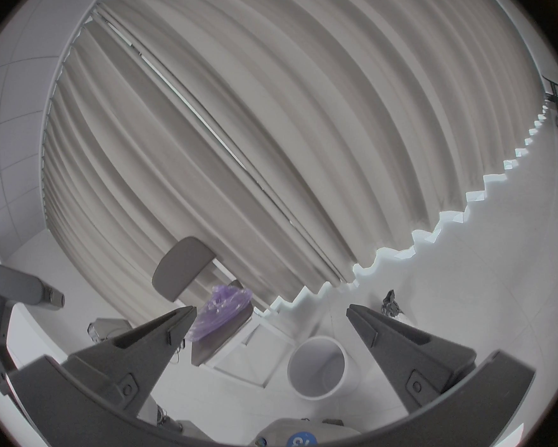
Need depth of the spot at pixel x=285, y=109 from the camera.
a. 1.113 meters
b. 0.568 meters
b. 0.568 meters
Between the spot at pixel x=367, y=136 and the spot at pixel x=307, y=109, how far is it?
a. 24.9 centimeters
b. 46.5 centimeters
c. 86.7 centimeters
a. 24.9 centimeters
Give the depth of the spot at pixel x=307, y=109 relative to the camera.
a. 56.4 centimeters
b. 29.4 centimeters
a. 56.4 centimeters
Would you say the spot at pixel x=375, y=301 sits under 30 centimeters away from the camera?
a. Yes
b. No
b. No
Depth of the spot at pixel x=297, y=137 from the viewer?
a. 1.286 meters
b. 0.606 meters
b. 0.606 meters
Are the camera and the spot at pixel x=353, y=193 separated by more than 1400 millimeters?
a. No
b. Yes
a. No
